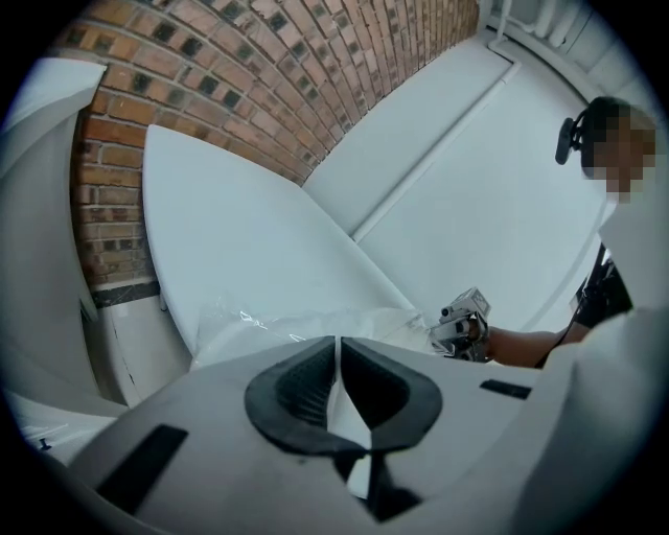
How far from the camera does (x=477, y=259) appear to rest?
0.526 metres

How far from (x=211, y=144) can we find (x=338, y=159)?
0.555 metres

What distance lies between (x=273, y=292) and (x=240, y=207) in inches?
5.98

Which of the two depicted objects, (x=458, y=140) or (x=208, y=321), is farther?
(x=458, y=140)

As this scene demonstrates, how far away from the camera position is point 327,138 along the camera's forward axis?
0.615 meters

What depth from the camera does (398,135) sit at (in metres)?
0.572

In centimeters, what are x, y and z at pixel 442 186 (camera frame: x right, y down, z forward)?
(44.1, -32.6, 54.8)

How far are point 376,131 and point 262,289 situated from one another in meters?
0.843

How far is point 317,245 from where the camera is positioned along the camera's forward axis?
321 mm

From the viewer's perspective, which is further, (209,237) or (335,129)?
(335,129)

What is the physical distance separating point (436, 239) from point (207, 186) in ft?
2.371

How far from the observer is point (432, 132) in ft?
1.689

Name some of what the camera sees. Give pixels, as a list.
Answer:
- film [277,325]

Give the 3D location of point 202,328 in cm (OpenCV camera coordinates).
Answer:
(-9.2, 4.4, 8.5)

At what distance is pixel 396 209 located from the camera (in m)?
0.630

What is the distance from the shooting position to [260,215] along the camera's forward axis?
23.6cm

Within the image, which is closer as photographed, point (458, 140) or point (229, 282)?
point (229, 282)

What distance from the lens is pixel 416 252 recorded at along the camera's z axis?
0.620 meters
